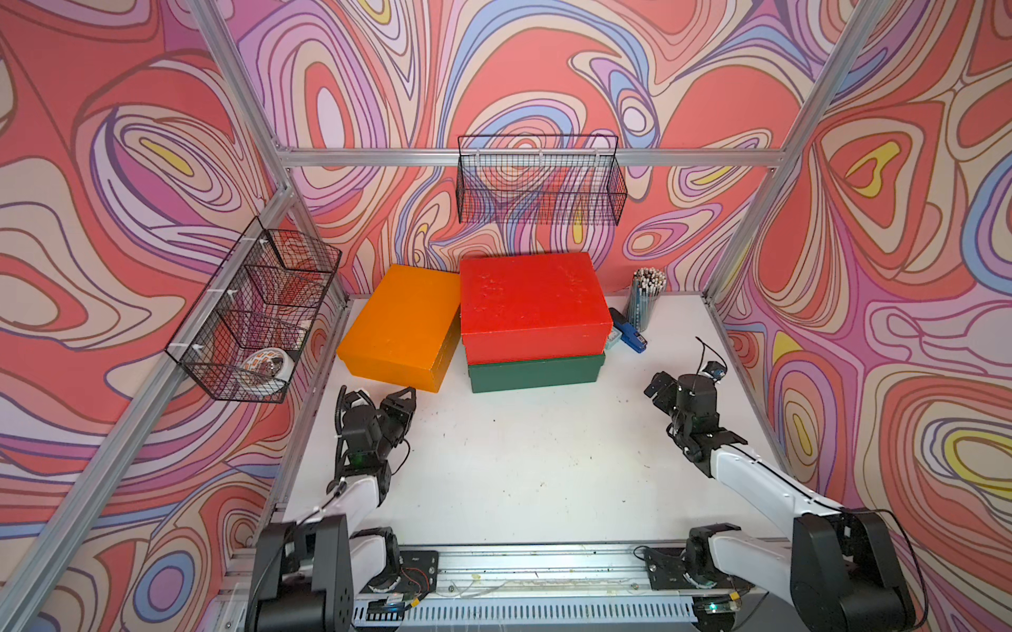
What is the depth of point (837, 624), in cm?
39.7
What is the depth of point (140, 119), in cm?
59.2
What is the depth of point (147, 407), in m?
0.564
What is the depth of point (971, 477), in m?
0.557
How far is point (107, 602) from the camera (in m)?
0.532
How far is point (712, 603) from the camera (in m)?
0.728
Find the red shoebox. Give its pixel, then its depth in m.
(540, 307), 0.891 m
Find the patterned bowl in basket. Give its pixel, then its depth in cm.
(263, 373), 71.1 cm
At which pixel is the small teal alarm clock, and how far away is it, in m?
(615, 335), 1.093 m
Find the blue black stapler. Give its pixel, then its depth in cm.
(628, 332), 109.2 cm
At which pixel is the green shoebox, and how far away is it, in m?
(586, 369), 0.943 m
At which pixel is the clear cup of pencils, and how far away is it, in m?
(648, 283), 1.007 m
